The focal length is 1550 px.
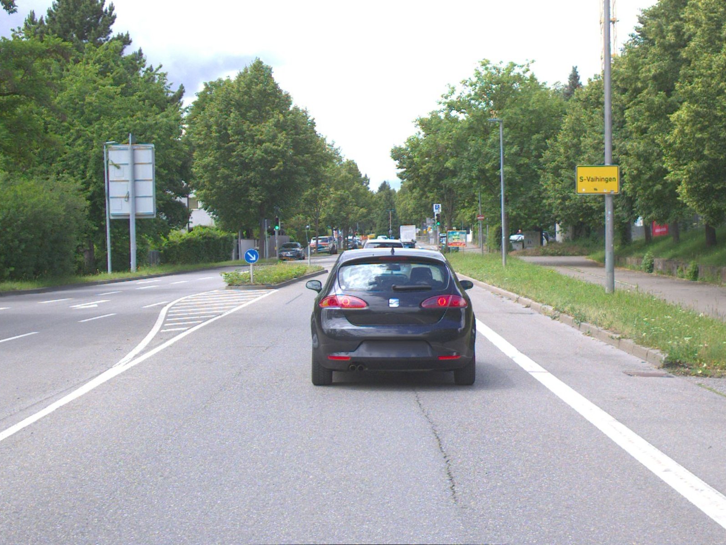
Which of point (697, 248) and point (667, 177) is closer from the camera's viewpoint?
point (667, 177)

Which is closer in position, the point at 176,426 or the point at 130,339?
the point at 176,426

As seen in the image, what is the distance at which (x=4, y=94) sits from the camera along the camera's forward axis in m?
47.0

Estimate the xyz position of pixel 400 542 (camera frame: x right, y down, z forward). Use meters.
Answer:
(0.19, 1.37, 7.98)

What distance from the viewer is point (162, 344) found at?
2233 centimetres

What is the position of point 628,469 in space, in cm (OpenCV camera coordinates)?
(181, 133, 1061)

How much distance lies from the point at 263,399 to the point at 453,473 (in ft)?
16.1

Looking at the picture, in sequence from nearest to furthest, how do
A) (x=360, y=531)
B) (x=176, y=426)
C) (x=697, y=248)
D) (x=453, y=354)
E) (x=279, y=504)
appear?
1. (x=360, y=531)
2. (x=279, y=504)
3. (x=176, y=426)
4. (x=453, y=354)
5. (x=697, y=248)

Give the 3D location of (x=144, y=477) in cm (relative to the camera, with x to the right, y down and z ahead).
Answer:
(-144, 134, 1028)

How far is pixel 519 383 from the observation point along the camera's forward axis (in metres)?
16.9

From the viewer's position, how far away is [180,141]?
7844 cm

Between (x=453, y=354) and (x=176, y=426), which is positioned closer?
(x=176, y=426)

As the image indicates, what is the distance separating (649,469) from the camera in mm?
10628

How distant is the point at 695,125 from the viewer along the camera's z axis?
43.5 m

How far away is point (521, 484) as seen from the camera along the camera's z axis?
992cm

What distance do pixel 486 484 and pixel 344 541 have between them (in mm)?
2183

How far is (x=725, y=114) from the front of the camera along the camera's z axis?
43.2 meters

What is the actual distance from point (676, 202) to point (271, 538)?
47.8m

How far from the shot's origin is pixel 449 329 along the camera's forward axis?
603 inches

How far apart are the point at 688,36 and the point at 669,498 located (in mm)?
45261

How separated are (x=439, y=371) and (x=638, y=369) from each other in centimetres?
425

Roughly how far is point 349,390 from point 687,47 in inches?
1584

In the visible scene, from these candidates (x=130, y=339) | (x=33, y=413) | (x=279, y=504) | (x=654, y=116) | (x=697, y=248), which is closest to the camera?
(x=279, y=504)
